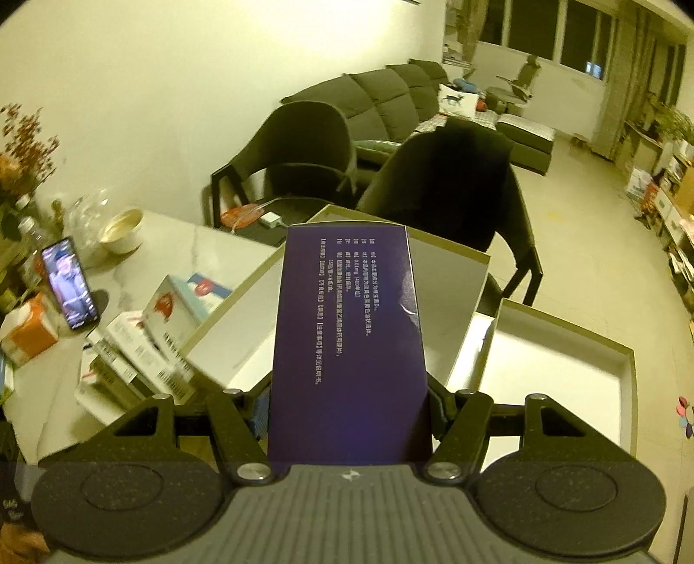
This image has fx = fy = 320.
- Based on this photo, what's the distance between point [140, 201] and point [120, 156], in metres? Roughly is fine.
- 0.17 metres.
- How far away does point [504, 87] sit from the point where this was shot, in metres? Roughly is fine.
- 3.35 metres.
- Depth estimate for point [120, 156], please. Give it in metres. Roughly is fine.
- 0.70 metres.
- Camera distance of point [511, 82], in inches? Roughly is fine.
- 125 inches.
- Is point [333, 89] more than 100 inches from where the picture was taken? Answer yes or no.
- No.
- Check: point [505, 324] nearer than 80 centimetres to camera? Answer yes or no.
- Yes.
